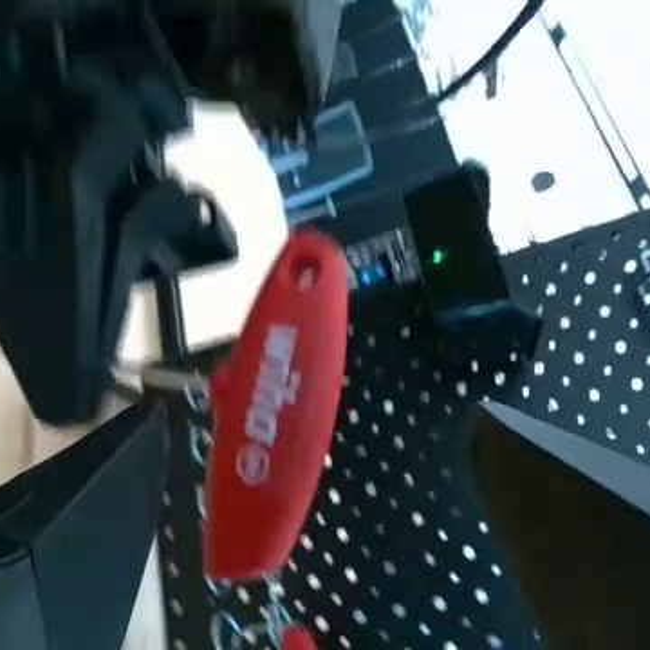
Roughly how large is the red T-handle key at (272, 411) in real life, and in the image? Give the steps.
Actual size ~ 7.3 cm
Edges: (248, 578), (298, 233)
Size in pixels = sqrt((298 - 248)**2 + (578 - 233)**2) = 349 px
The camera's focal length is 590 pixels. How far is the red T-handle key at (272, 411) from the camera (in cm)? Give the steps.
Depth = focal length * actual size / size in pixels = 590 * 7.3 / 349 = 12.3 cm
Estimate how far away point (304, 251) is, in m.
0.130
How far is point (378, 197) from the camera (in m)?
3.471
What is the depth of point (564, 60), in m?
3.658
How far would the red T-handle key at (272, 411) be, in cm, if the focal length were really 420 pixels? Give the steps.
Depth = focal length * actual size / size in pixels = 420 * 7.3 / 349 = 8.8 cm
